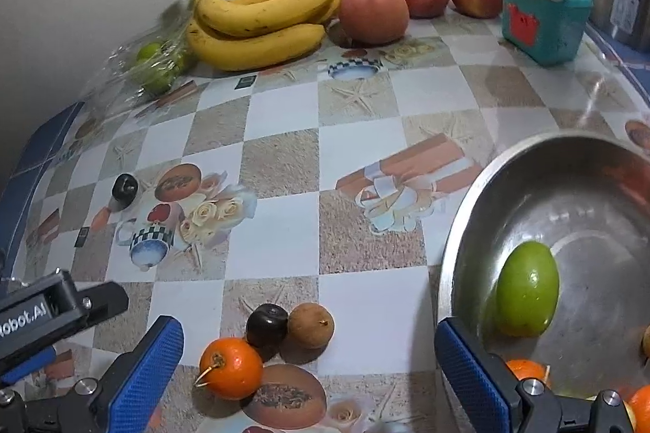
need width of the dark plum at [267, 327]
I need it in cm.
2.3 centimeters
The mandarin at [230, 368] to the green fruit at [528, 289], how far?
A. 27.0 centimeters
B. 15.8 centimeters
B. 15.8 centimeters
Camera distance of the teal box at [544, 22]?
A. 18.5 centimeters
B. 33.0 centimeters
A. 18.5 centimeters
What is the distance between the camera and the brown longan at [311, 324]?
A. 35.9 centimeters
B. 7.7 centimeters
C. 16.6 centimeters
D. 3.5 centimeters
C. 16.6 centimeters
